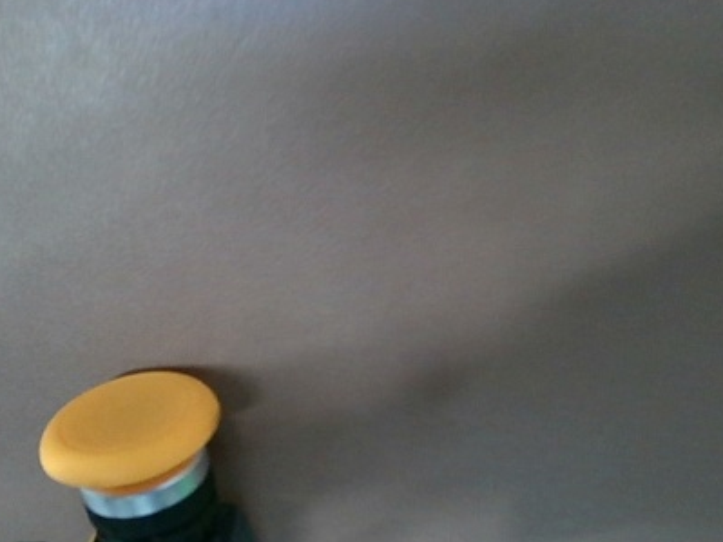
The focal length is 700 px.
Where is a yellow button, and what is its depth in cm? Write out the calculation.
Position in the image: (134, 428)
Endpoints: (46, 469), (214, 397)
Apparent span = sqrt((214 - 46)^2 + (469 - 397)^2) = 183 px
Actual span ≈ 3.8 cm
Depth = focal length * actual span / apparent span = 700 * 3.8 / 183 = 14.5 cm
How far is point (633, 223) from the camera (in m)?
0.140
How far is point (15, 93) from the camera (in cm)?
14.7
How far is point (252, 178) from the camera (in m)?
0.147
